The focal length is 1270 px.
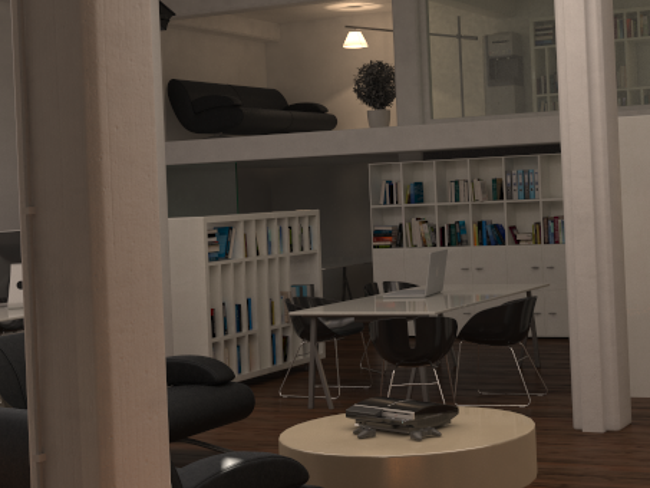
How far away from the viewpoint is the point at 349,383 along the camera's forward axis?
14071 mm

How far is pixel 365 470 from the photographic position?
24.3ft

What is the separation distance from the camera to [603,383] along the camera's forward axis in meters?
10.5

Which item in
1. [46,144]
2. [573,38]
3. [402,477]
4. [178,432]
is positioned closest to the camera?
[46,144]

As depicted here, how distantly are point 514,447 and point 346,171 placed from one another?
16.1m

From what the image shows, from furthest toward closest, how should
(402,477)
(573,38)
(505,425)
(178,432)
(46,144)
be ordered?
(573,38), (178,432), (505,425), (402,477), (46,144)

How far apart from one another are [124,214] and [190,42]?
17.5 m

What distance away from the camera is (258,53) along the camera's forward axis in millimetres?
23986

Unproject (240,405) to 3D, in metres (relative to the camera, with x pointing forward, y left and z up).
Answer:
(10.34, 0.66, -1.28)

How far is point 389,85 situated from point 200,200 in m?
3.36

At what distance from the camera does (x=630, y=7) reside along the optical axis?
16.8m

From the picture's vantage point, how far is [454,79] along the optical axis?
18.1m

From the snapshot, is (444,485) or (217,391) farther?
(217,391)

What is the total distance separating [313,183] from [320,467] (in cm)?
1643

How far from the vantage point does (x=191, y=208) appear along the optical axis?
1975cm

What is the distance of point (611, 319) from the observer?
34.4ft

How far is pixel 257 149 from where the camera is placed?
18.6 m

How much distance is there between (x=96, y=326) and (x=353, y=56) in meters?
18.7

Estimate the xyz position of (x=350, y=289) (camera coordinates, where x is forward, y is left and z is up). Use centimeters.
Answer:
(2353, -49, -83)

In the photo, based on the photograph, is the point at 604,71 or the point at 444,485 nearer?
the point at 444,485

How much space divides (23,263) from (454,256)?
12832mm

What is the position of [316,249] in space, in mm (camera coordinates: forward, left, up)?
(15508, 95, -57)
